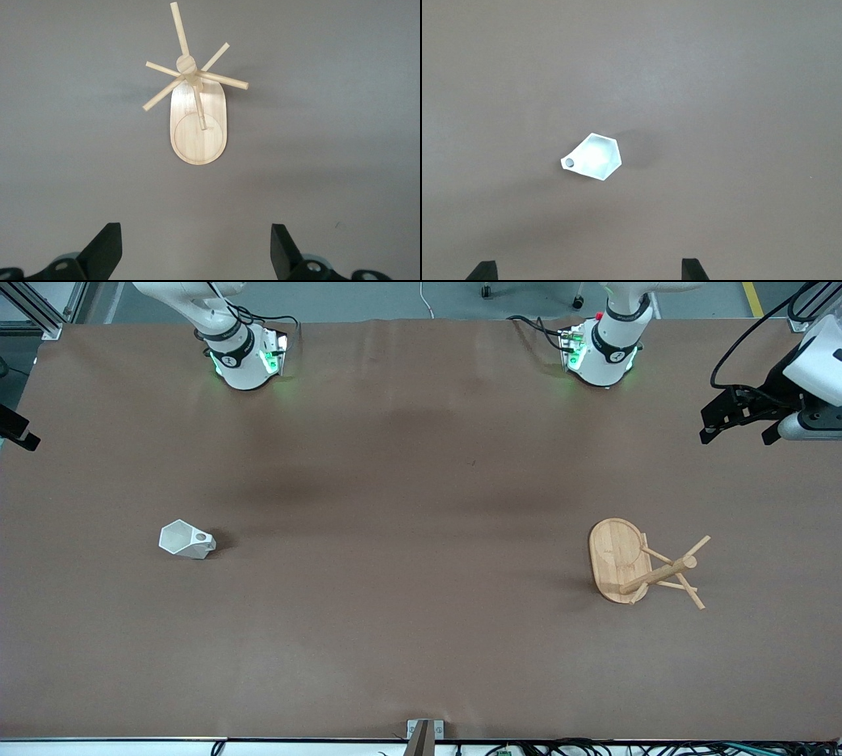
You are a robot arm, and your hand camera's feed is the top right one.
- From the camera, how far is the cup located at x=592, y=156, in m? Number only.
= 0.63
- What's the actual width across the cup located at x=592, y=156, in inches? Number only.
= 4
